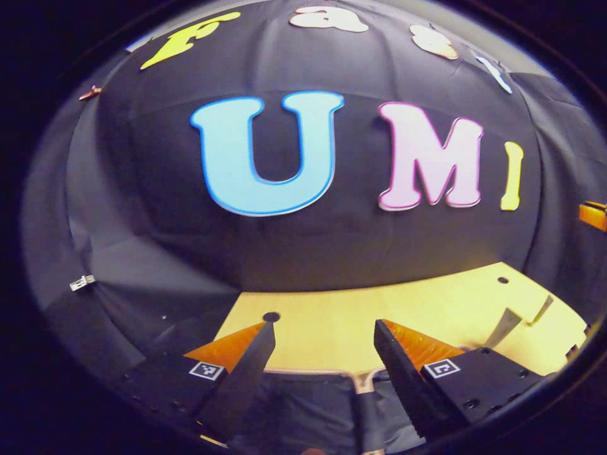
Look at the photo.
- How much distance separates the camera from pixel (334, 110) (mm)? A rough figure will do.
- 369 mm
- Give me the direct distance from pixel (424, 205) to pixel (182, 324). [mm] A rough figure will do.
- 861 mm
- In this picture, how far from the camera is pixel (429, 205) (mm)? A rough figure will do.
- 460 mm
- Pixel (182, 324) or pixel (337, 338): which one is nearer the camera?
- Pixel (337, 338)
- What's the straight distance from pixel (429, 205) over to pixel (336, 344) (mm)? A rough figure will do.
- 477 mm
